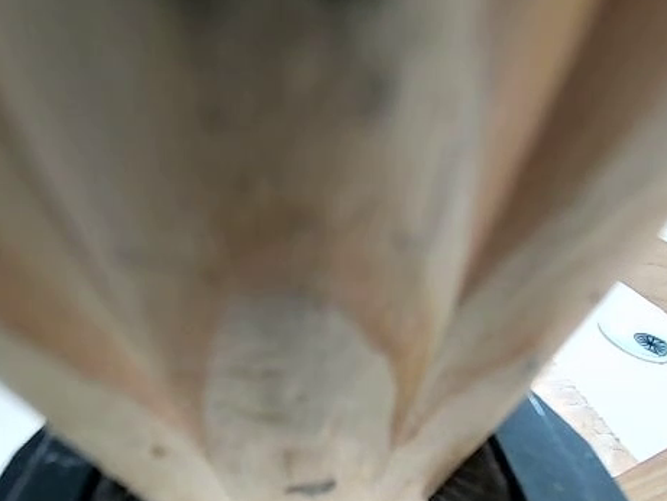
range to point (617, 86) (mm) = 40
depth of point (479, 455) (mm) = 61
point (120, 139) → point (407, 174) length (mm) = 24
more distant of point (407, 174) / point (660, 375) = point (660, 375)
point (624, 42) distance from viewpoint (mm) = 39
viewer distance to point (395, 219) (mm) = 42
